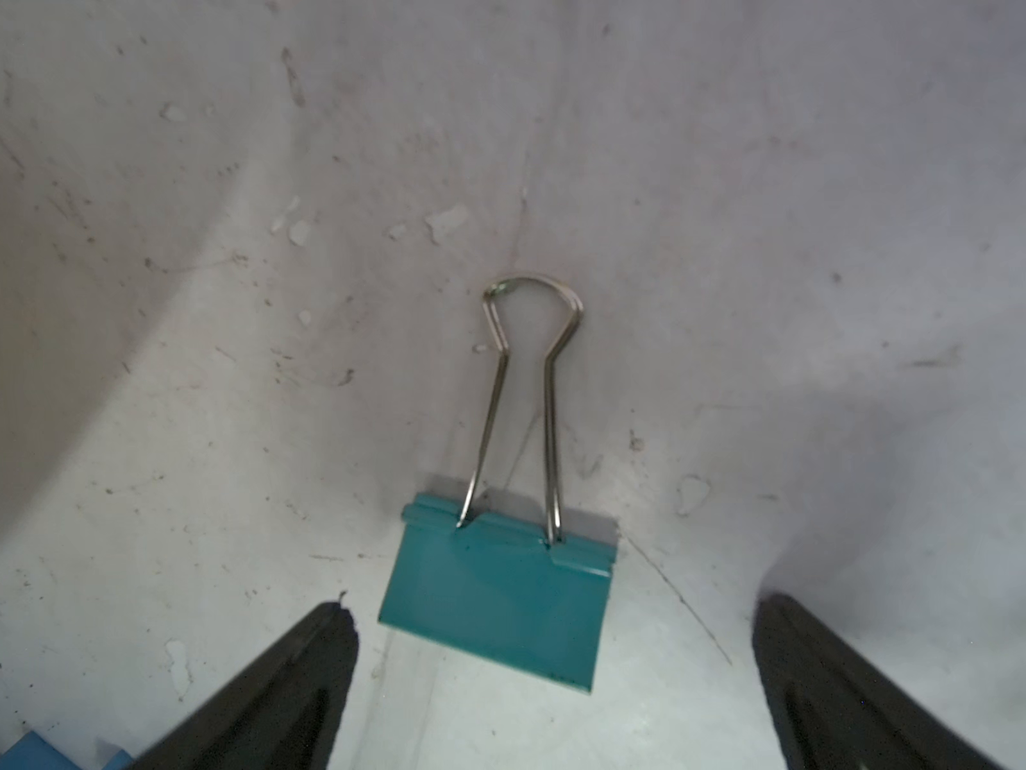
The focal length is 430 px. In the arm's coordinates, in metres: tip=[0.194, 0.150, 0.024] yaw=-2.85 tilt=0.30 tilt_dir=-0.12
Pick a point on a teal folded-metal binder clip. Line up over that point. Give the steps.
Teal folded-metal binder clip: pixel (501, 594)
Spot straight below the gripper: (551, 622)
Gap right in the image ≈ -0.011 m
Gap up in the image ≈ 0.003 m
Image right, in the arm's axes = (cos(yaw), sin(yaw)) = (cos(-2.85), sin(-2.85)) = (-0.958, -0.287)
Image up, in the arm's axes = (-sin(yaw), cos(yaw)) = (0.287, -0.958)
Move = gap right × image right + gap up × image up = -0.011 × (-0.958, -0.287) + 0.003 × (0.287, -0.958) = (0.011, 0.000) m
New position = tip + move = (0.194, 0.150) + (0.011, 0.000) = (0.205, 0.150) m
Distance to move = √(0.011² + 0.000²) = 0.011 m
Already lined up (within 0.02 m)? 0.011 < 0.02, so yes
